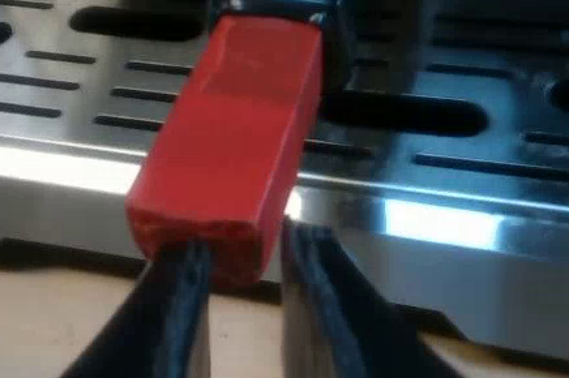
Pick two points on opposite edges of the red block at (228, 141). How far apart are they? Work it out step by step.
True size ≈ 2.4 cm
Edges: (166, 122), (298, 164)
Size in the image = sqrt((298 - 166)^2 + (164 - 122)^2) = 139 px
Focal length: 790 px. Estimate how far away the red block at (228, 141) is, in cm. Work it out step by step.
Distance = focal length * true size / size in the image = 790 * 2.4 / 139 = 13.6 cm
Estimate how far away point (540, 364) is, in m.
0.256
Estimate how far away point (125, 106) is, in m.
0.286
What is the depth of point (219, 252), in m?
0.120
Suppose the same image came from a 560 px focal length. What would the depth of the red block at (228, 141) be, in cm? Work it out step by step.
Distance = focal length * true size / size in the image = 560 * 2.4 / 139 = 9.7 cm
